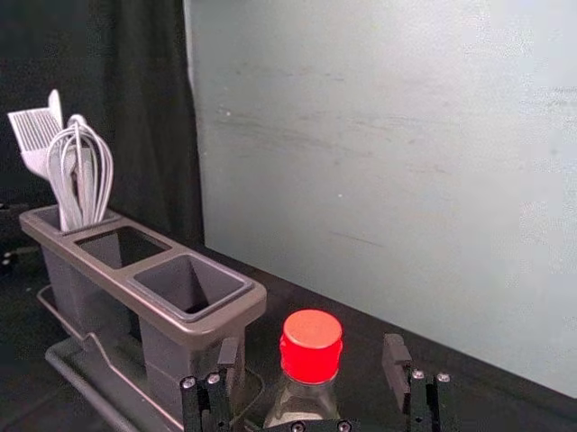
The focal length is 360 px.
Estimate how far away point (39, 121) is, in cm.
28.0
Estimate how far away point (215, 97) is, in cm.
88.9
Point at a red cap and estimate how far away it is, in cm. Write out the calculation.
Pixel: (311, 344)
Edges: (311, 310), (311, 382)
Apparent size = 382 - 310 = 72 px
Actual size ≈ 3.6 cm
Depth = focal length * actual size / apparent size = 360 * 3.6 / 72 = 18.0 cm
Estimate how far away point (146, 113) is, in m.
0.877
